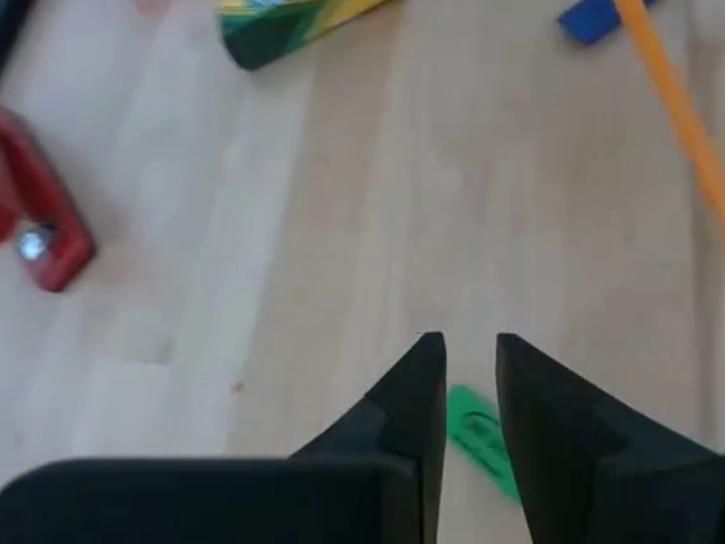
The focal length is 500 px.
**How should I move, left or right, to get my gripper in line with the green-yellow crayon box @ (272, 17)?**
Left

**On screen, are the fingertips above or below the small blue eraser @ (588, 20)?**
Below

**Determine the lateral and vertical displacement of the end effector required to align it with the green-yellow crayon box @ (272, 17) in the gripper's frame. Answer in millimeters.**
Left by 94 mm, up by 92 mm

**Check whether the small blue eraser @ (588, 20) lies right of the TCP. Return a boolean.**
True

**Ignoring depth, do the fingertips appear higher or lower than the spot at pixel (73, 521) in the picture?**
Higher

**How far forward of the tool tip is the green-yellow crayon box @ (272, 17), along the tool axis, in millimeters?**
Around 205 mm

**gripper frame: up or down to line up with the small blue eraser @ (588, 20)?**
Up

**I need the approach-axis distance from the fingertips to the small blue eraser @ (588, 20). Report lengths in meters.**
Around 0.151 m

